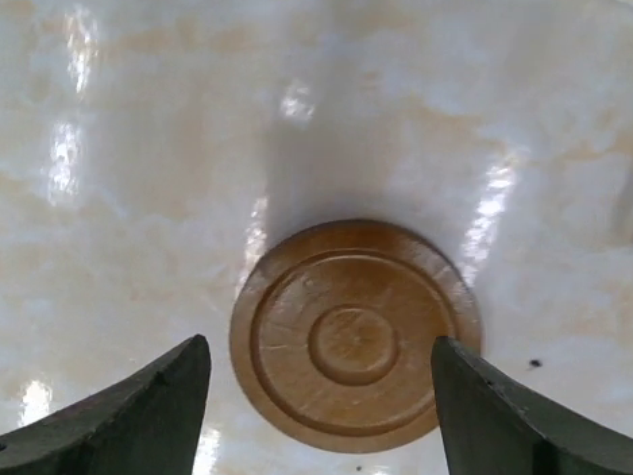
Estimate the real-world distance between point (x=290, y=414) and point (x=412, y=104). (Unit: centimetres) about 14.6 centimetres
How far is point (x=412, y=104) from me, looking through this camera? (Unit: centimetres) about 20.9 centimetres
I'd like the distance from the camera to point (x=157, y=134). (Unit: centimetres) about 21.8 centimetres
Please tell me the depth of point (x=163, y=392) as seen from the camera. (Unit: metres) about 0.104 metres
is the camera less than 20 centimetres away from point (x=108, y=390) yes
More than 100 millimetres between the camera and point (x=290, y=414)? yes
